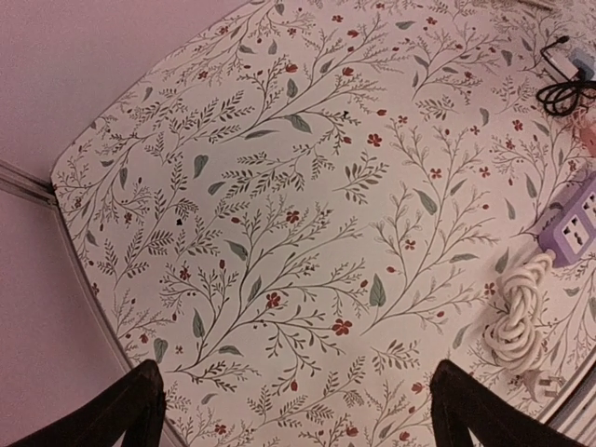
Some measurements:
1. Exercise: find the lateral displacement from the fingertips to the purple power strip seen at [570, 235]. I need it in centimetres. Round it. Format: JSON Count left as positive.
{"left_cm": -30}
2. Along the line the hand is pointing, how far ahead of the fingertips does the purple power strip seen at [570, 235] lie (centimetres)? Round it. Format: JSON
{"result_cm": 17}
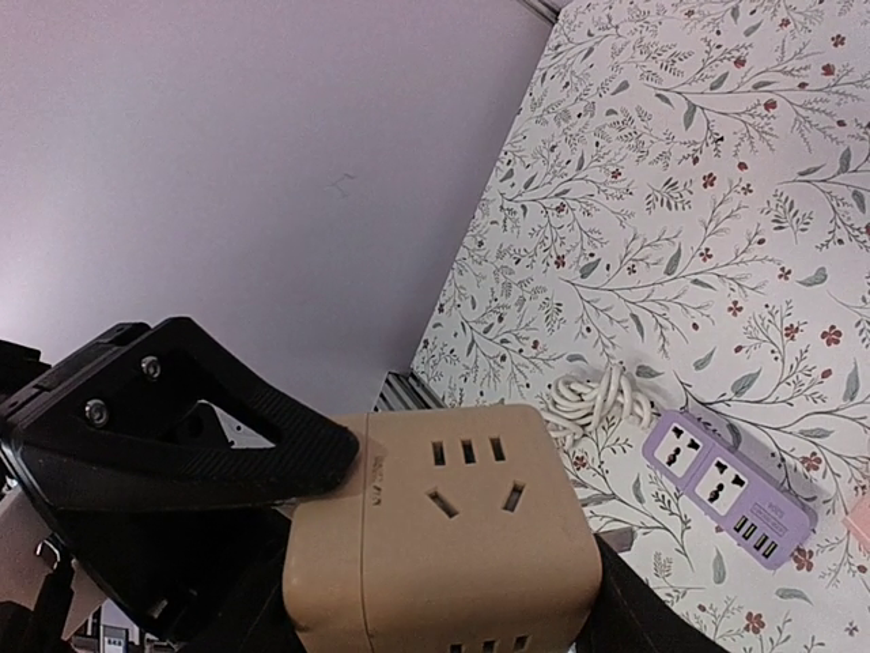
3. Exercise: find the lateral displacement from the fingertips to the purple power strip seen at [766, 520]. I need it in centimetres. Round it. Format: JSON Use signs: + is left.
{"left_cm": -23}
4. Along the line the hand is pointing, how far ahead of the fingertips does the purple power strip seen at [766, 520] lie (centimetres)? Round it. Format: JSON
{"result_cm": 11}
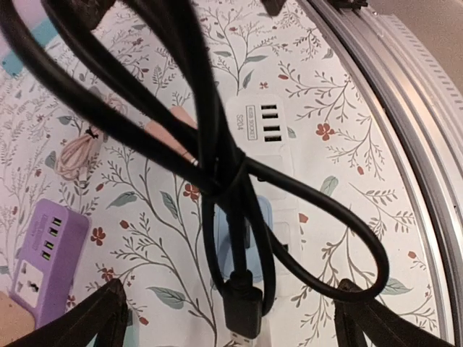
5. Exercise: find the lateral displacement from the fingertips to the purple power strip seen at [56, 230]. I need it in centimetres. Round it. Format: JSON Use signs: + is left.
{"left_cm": 15}
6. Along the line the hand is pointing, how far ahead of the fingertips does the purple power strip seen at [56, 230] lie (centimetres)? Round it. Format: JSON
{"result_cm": 7}
